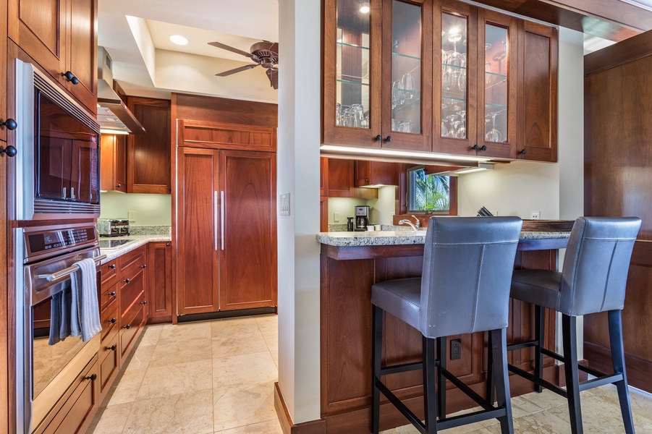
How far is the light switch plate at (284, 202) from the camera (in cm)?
175.2
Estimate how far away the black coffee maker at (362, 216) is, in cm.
439.1
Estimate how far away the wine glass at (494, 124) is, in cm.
203.5
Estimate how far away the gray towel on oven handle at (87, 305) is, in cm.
137.1
